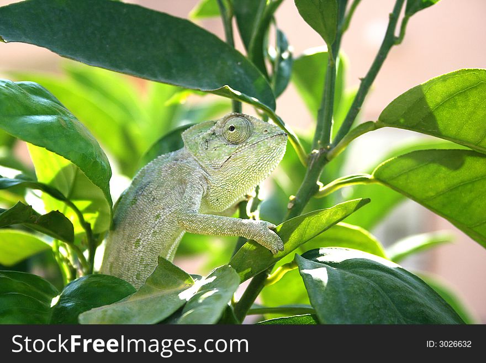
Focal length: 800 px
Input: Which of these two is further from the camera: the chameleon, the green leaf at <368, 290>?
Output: chameleon
